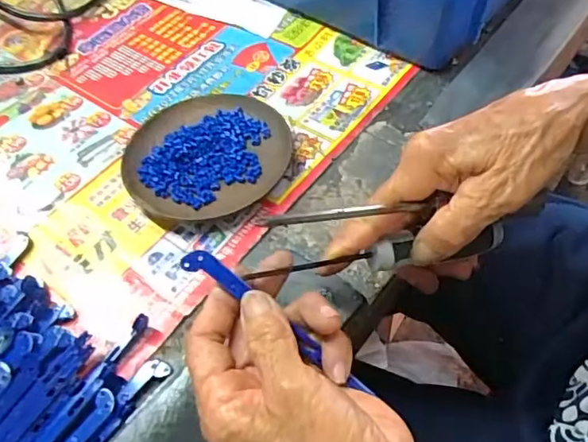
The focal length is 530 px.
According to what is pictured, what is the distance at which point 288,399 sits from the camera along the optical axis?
0.198 m

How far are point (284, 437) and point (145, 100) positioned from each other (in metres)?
0.316

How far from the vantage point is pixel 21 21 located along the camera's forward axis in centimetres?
50.4

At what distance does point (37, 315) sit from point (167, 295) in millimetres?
74

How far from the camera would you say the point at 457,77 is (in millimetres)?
413

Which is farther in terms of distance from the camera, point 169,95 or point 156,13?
point 156,13

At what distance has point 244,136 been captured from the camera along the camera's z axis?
0.384 meters

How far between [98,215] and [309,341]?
7.51 inches

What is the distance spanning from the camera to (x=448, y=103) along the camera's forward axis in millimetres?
395

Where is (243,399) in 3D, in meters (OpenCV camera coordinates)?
(-0.021, 0.074, 0.221)

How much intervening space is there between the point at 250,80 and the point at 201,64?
0.050 meters

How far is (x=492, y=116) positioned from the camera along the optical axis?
245 millimetres

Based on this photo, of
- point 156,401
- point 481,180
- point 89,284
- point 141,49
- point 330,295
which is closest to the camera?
point 481,180

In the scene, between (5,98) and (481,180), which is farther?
(5,98)

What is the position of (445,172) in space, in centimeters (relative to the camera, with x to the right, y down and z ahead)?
(7.0, -2.2, 24.6)

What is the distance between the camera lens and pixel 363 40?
0.455 m

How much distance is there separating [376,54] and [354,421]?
1.063ft

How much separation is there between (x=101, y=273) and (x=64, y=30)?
11.31 inches

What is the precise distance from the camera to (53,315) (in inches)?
12.32

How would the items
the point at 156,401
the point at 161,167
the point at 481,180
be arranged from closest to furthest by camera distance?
1. the point at 481,180
2. the point at 156,401
3. the point at 161,167

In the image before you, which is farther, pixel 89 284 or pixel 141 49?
pixel 141 49

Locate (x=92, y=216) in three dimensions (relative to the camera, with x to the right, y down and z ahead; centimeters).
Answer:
(-13.8, -0.3, 36.4)

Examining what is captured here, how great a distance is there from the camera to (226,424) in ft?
0.696
